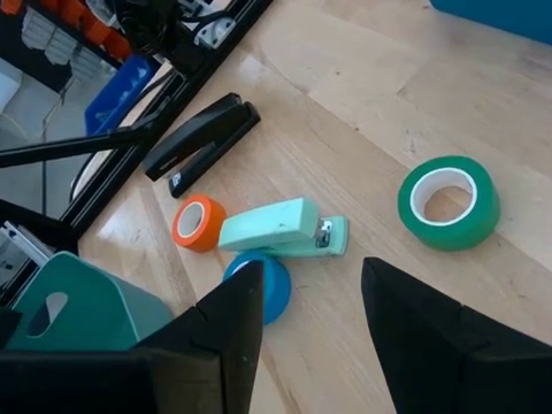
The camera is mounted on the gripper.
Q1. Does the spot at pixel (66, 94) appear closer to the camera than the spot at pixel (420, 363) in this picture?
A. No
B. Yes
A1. A

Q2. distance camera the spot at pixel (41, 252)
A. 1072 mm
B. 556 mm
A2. B

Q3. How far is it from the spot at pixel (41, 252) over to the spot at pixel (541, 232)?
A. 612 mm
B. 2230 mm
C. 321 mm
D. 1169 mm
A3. A

